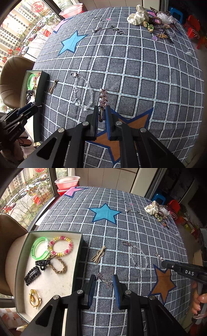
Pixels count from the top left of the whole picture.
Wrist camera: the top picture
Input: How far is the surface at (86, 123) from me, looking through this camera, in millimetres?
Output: 75 millimetres
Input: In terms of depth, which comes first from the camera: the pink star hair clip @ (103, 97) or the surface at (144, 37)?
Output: The pink star hair clip @ (103, 97)
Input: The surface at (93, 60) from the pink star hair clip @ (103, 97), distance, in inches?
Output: 4.4 inches
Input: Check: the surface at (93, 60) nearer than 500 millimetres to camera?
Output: Yes
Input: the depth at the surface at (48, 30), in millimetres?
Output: 780 millimetres
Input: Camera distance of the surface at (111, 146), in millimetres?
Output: 142 millimetres
